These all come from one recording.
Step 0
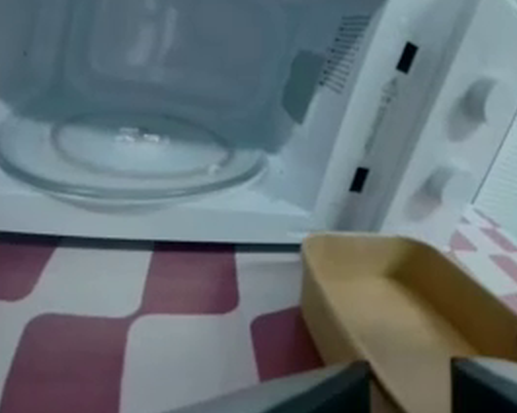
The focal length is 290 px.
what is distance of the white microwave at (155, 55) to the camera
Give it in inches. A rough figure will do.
16 in
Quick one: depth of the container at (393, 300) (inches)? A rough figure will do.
8 in
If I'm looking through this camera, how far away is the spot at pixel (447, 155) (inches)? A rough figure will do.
7 in
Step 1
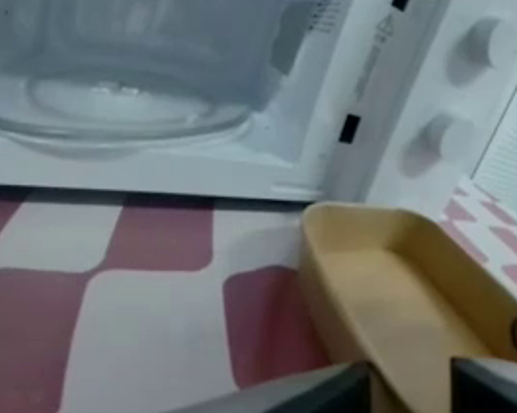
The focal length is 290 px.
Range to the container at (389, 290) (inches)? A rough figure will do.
7 in
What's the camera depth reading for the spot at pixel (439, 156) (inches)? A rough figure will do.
7 in
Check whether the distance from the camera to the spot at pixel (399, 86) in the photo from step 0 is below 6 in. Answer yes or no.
no
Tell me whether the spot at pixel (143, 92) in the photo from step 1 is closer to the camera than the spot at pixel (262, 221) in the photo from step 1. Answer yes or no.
no
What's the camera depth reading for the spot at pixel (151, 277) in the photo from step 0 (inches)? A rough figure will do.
9 in
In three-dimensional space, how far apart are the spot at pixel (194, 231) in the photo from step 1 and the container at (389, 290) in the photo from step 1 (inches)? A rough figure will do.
6 in
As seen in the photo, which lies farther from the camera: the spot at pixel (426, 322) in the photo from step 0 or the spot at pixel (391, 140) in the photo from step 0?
the spot at pixel (391, 140) in the photo from step 0
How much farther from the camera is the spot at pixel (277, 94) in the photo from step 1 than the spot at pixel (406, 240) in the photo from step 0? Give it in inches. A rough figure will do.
4 in
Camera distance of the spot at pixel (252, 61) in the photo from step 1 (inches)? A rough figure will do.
17 in
